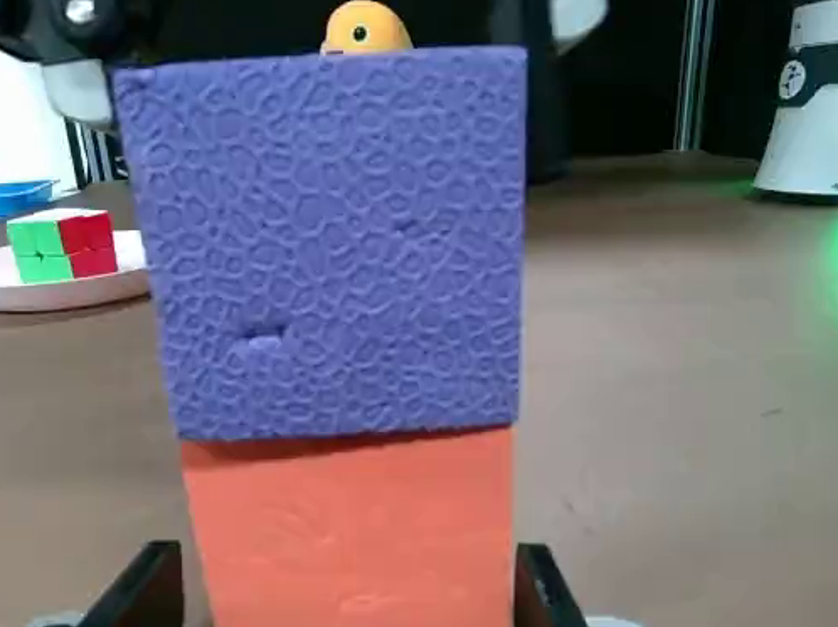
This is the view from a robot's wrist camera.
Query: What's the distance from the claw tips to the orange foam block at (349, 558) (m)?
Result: 0.029 m
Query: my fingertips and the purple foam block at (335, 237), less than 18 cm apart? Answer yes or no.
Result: Yes
